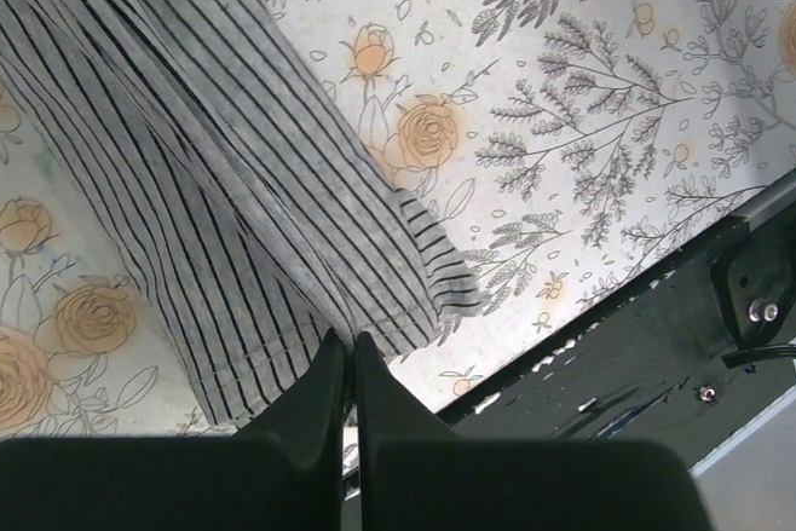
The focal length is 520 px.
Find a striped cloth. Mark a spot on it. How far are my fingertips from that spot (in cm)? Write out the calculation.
Where the fingertips would meet: pixel (353, 340), depth ~ 14.9 cm
Striped cloth: pixel (277, 249), depth ~ 18.4 cm
Forward = object depth - fingertip depth = 18.4 - 14.9 = 3.5 cm
Right of the fingertips ~ -2.7 cm
Down from the fingertips ~ -2.7 cm
Total distance = sqrt(forward**2 + right**2 + down**2) = sqrt(3.5**2 + (-2.7)**2 + (-2.7)**2) = 5.2 cm
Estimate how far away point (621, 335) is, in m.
0.27
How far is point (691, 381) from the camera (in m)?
0.28
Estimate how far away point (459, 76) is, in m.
0.21
